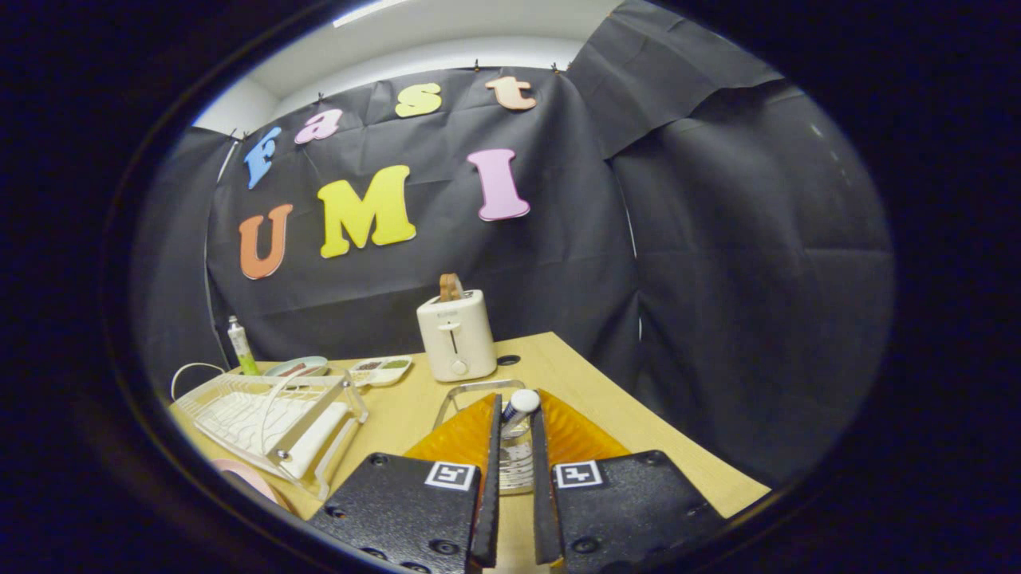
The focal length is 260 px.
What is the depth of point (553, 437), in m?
0.093
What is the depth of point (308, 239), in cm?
64.3
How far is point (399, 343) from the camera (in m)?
0.723
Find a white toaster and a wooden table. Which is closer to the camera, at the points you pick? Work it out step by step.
White toaster: pixel (456, 336), depth ≈ 42.4 cm
Wooden table: pixel (605, 399), depth ≈ 32.0 cm
Compare the depths: 32.0 < 42.4
Closer: wooden table
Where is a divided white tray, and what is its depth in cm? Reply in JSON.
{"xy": [381, 371], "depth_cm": 50.4}
